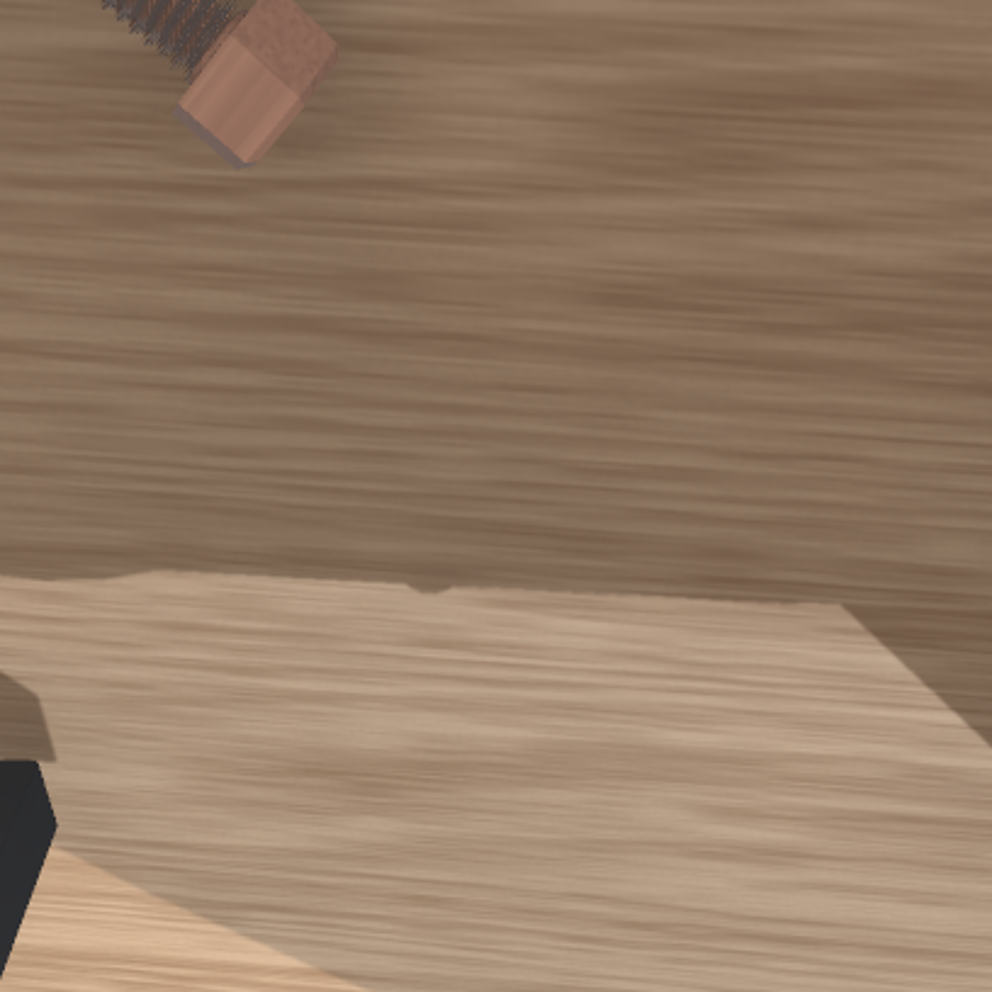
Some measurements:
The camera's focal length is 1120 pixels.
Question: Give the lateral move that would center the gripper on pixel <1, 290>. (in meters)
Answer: The lateral offset of pixel <1, 290> from the gripper fingertips is 0.046 m to the left.

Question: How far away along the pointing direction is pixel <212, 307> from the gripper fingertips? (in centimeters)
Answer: For the fingertips to be even with pixel <212, 307>, the arm must advance 0.6 cm.

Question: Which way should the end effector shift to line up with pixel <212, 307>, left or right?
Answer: To reach pixel <212, 307>, the hand has to go left.

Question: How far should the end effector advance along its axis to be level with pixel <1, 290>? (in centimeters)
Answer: Measured along the approach axis, the fingertips are short of pixel <1, 290> by 0.7 cm.

